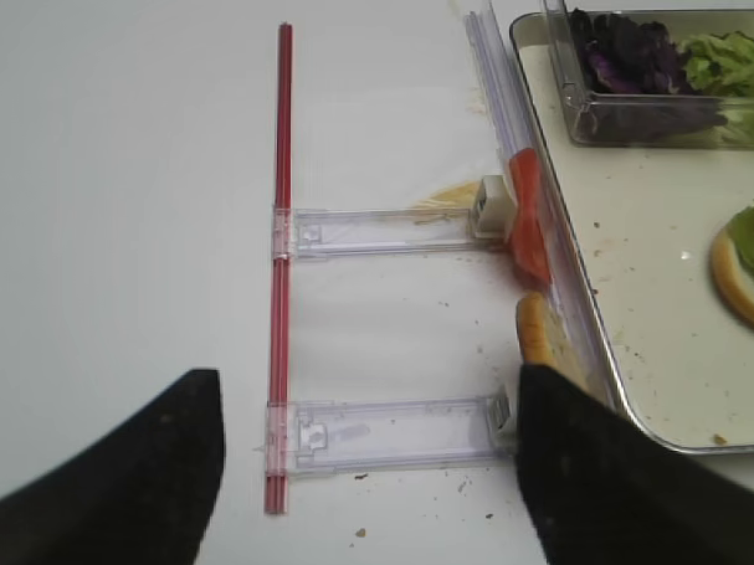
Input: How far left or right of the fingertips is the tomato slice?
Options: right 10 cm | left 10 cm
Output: right 10 cm
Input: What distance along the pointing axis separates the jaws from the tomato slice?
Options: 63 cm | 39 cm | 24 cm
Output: 24 cm
